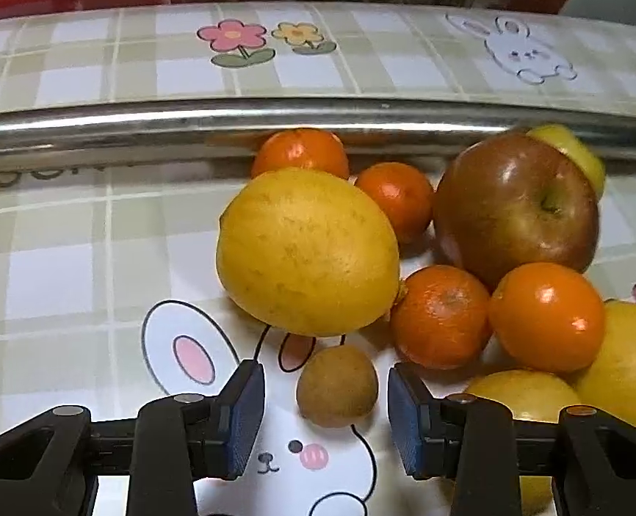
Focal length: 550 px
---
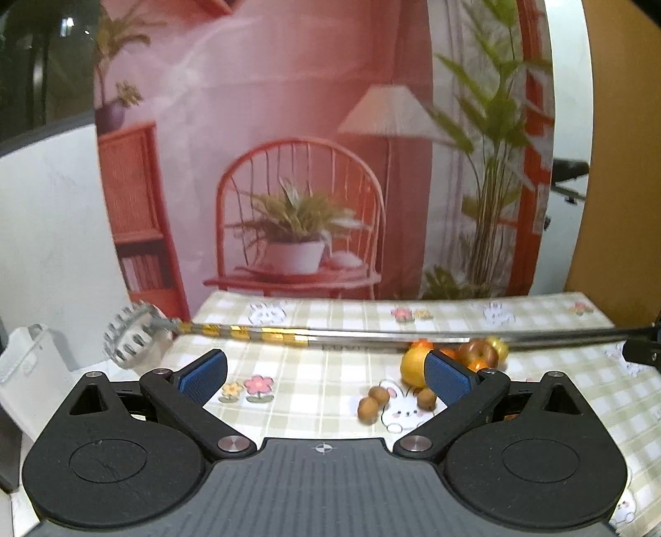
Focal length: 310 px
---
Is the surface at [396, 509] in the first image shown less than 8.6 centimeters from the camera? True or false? False
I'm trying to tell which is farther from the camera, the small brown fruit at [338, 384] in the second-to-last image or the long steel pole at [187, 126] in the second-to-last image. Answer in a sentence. Of the small brown fruit at [338, 384] in the second-to-last image and the long steel pole at [187, 126] in the second-to-last image, the more distant from the viewpoint is the long steel pole.
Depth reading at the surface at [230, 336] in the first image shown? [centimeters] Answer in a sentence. The z-distance from the camera to the surface at [230, 336] in the first image shown is 19.5 centimeters.
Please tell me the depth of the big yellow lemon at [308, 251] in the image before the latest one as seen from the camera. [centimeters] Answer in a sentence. Seen from the camera, the big yellow lemon at [308, 251] in the image before the latest one lies at a depth of 16.6 centimeters.
